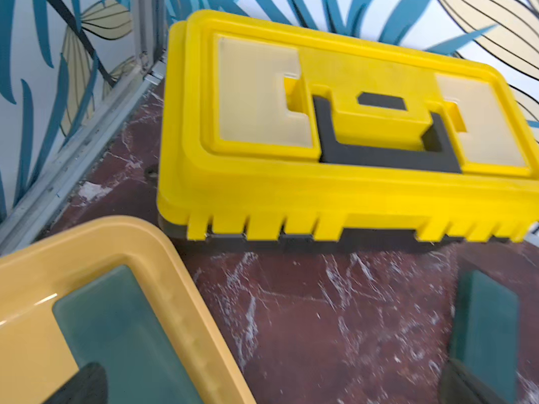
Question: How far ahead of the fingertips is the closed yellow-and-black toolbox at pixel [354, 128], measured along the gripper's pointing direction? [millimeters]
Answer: 208 millimeters

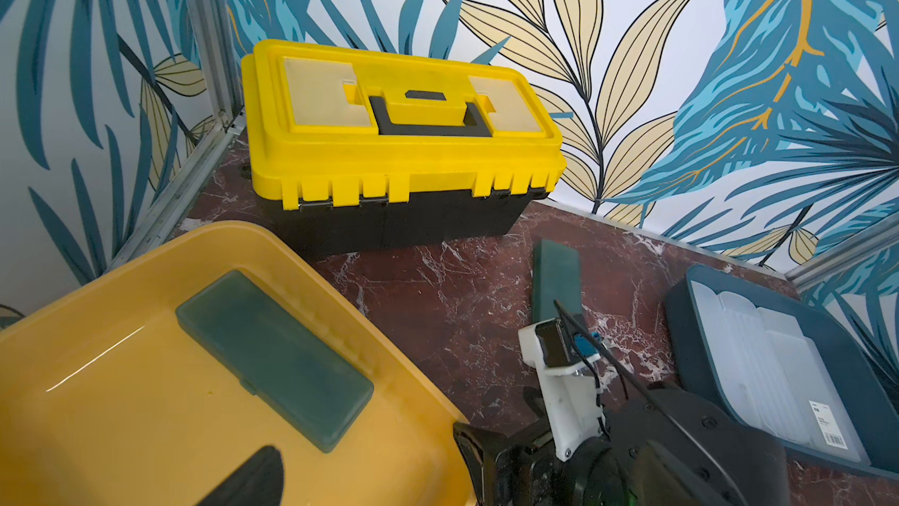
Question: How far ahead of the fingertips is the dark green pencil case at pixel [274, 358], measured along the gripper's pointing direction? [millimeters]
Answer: 204 millimeters

